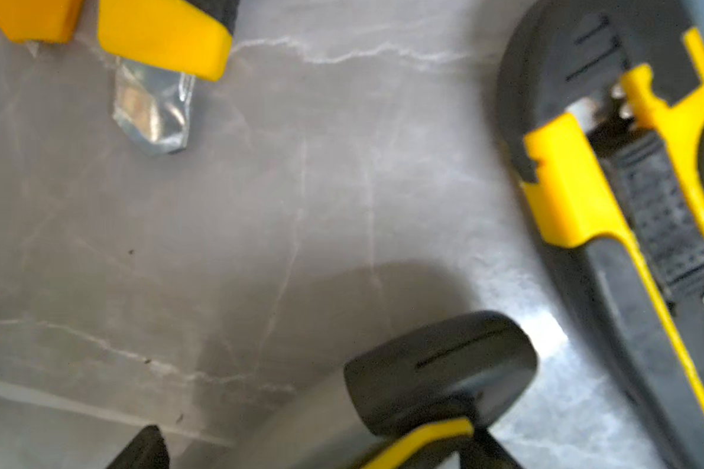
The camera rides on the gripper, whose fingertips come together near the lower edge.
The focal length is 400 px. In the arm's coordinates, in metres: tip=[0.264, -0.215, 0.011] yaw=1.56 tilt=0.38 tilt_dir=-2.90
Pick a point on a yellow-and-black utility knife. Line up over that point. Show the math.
Yellow-and-black utility knife: pixel (668, 243)
Spot straight below the gripper: (312, 450)
Gap right in the image ≈ 0.065 m
Gap up in the image ≈ 0.049 m
Image right, in the arm's axes = (cos(yaw), sin(yaw)) = (cos(1.56), sin(1.56)) = (0.011, 1.000)
Image up, in the arm's axes = (-sin(yaw), cos(yaw)) = (-1.000, 0.011)
Move = gap right · image right + gap up · image up = 0.065 · (0.011, 1.000) + 0.049 · (-1.000, 0.011) = (-0.048, 0.066) m
Target = tip + move = (0.264, -0.215) + (-0.048, 0.066) = (0.216, -0.149) m
Distance to move = √((-0.048)² + 0.066²) = 0.082 m
Lined up before the move (within 0.02 m)? 0.082 ≥ 0.02, so no
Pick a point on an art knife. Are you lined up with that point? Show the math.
Art knife: pixel (409, 397)
Spot straight below the gripper: (312, 450)
Gap right in the image ≈ 0.020 m
Gap up in the image ≈ 0.021 m
Image right, in the arm's axes = (cos(yaw), sin(yaw)) = (cos(1.56), sin(1.56)) = (0.011, 1.000)
Image up, in the arm's axes = (-sin(yaw), cos(yaw)) = (-1.000, 0.011)
Move = gap right · image right + gap up · image up = 0.020 · (0.011, 1.000) + 0.021 · (-1.000, 0.011) = (-0.021, 0.020) m
Target = tip + move = (0.264, -0.215) + (-0.021, 0.020) = (0.243, -0.195) m
Distance to move = √((-0.021)² + 0.020²) = 0.029 m
Lined up (within 0.02 m)? 0.029 ≥ 0.02, so no
